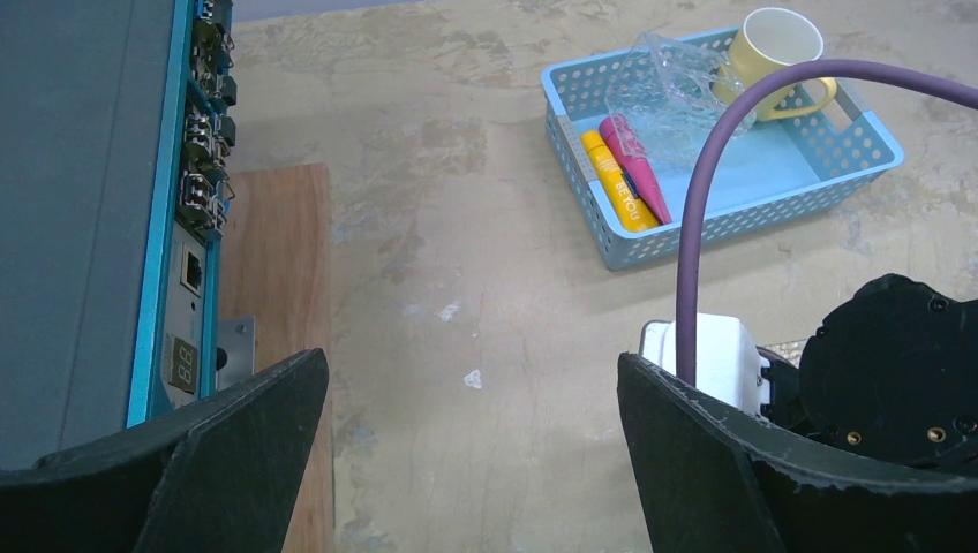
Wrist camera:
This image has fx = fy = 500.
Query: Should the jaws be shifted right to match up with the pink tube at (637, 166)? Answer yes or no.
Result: Yes
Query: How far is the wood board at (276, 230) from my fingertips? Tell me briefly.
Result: Looks like 16.5 in.
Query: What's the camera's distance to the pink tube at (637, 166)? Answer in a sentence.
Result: It's 20.2 in away.
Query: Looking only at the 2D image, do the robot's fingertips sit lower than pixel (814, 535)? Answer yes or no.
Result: No.
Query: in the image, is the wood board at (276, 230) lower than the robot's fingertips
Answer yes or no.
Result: No.
